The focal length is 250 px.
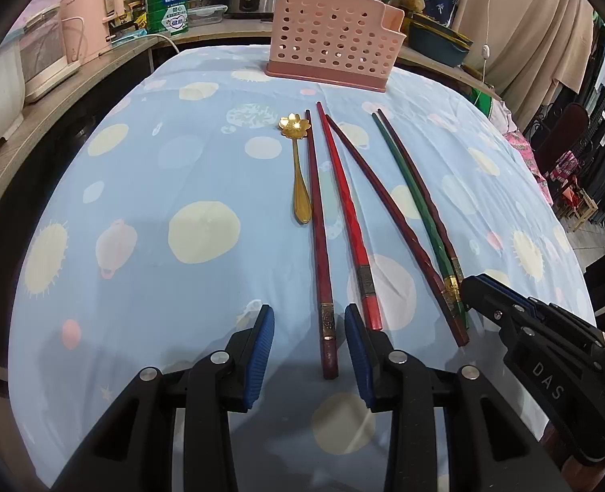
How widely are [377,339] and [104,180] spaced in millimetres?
228

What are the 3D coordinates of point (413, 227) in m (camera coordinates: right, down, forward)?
(0.082, -0.014, 0.170)

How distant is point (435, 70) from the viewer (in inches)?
21.31

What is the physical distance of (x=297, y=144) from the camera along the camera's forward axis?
7.82 inches

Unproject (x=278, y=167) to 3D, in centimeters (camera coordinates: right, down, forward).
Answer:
(-1.9, -6.0, 18.1)

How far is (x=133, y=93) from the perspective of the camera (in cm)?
23.2

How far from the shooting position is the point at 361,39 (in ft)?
0.781

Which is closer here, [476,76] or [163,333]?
[163,333]

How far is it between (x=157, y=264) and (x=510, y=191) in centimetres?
37.6

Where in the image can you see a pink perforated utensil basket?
[333,33]

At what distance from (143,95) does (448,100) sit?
52.9 cm

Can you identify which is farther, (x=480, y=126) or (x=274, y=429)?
(x=480, y=126)

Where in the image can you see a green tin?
[171,13]

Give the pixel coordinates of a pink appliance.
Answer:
(86,21)

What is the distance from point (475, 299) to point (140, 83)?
1.540 ft

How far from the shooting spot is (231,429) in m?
0.091

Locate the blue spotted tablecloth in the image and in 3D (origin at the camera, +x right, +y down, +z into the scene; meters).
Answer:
(127, 266), at (-0.108, 0.013, 0.124)

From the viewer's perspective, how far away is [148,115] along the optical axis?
0.203 metres

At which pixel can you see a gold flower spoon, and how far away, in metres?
(297, 166), 0.185 metres

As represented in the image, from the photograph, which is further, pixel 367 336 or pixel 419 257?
pixel 419 257

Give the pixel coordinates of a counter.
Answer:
[45, 109]

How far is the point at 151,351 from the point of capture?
0.104 m

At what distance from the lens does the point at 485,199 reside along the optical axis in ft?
0.678
